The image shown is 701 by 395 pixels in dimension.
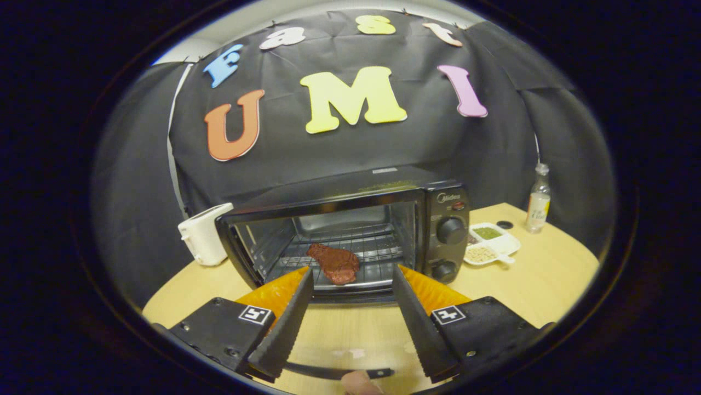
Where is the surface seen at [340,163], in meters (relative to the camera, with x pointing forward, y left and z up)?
(0.572, 0.050, 0.142)

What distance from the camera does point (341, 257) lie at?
0.901 ft

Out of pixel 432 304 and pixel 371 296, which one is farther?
pixel 371 296

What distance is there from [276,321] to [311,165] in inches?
21.97

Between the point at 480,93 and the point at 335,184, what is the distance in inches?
32.75

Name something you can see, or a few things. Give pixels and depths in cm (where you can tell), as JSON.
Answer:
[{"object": "wooden table", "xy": [547, 274]}, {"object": "reddish steak", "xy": [334, 263], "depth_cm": 26.2}, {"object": "white toaster", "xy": [204, 240]}, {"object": "wire rack", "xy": [378, 249]}, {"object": "toaster oven", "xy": [350, 230], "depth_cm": 41.7}, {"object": "clear bottle", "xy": [539, 206]}]

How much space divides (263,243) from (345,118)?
19.96 inches

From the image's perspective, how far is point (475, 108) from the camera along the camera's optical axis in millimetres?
506

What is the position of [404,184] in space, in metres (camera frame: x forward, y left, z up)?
(0.209, -0.060, 0.024)

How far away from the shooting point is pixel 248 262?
0.22 meters

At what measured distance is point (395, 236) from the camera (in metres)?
0.36

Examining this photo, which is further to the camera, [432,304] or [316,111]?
[316,111]

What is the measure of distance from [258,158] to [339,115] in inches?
13.27

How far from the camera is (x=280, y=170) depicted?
1.862ft

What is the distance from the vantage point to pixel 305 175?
576mm

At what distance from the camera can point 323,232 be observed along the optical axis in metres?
0.43

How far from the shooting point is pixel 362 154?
1.861 ft

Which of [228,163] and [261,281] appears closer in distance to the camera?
[261,281]
